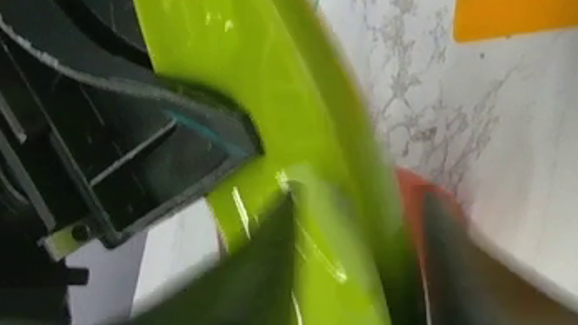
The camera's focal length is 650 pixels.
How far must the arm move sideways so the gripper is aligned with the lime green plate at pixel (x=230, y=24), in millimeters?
Left by 36 millimeters.
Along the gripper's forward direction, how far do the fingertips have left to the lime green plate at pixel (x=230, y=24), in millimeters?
56 millimeters.
